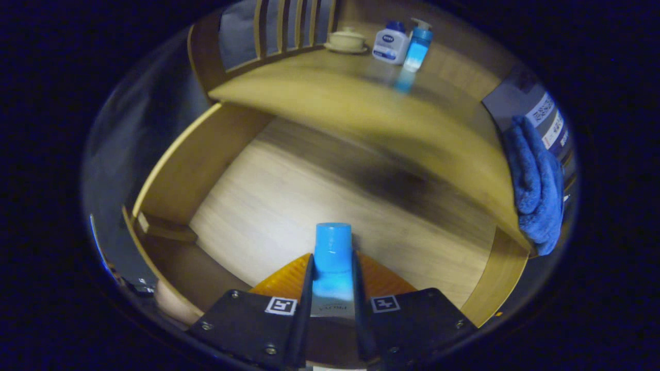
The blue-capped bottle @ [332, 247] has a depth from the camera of 0.139 meters.
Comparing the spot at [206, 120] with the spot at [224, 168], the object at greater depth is the spot at [224, 168].
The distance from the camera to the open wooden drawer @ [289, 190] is 0.216 meters.
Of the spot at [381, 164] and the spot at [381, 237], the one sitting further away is the spot at [381, 164].
